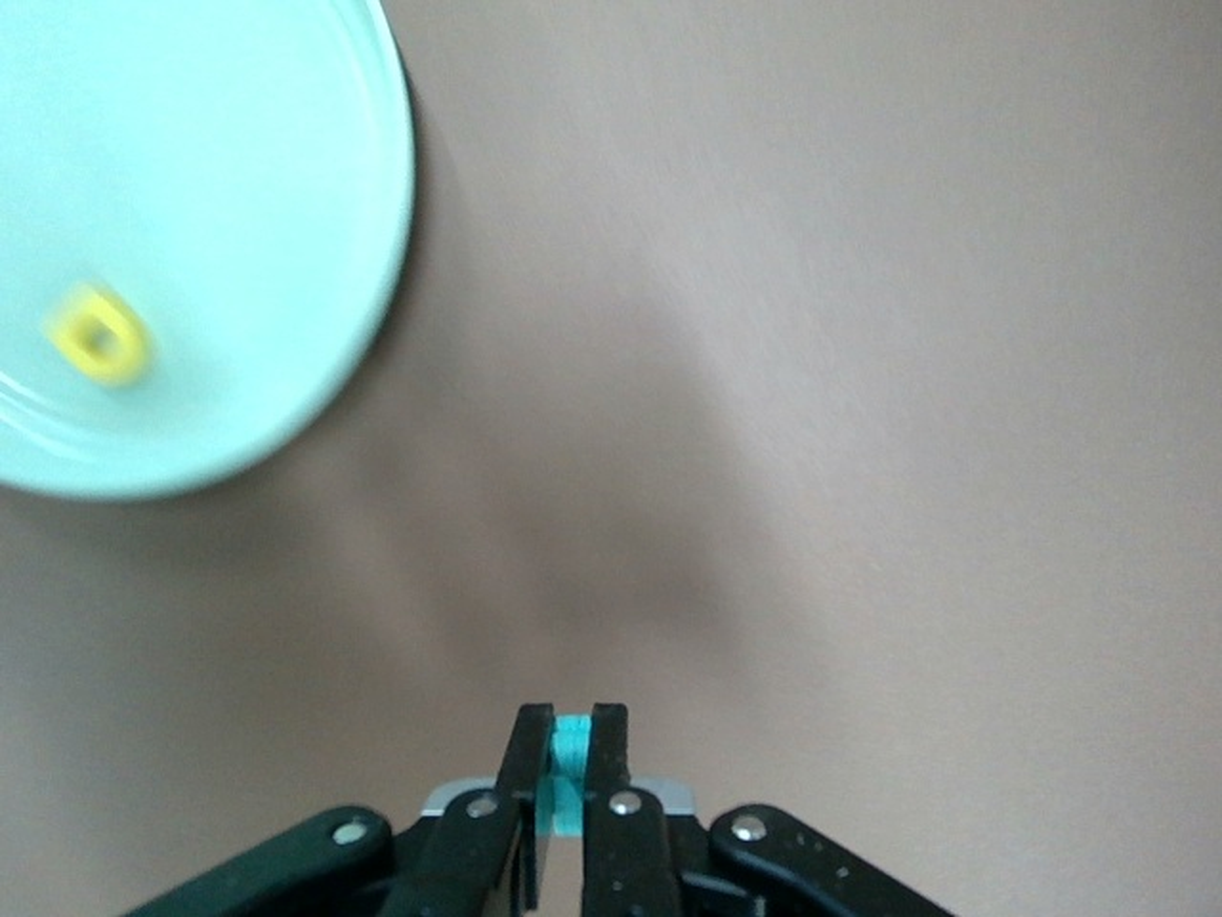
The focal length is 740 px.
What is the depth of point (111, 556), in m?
0.249
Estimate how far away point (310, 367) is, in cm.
21.5
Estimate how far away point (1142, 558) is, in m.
0.232
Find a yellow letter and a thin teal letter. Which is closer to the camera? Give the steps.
Yellow letter: at (98, 341), depth ≈ 23.0 cm
Thin teal letter: at (568, 788), depth ≈ 14.6 cm
Depths: 14.6 < 23.0
Answer: thin teal letter
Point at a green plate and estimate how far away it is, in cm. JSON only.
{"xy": [363, 289], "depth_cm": 21.0}
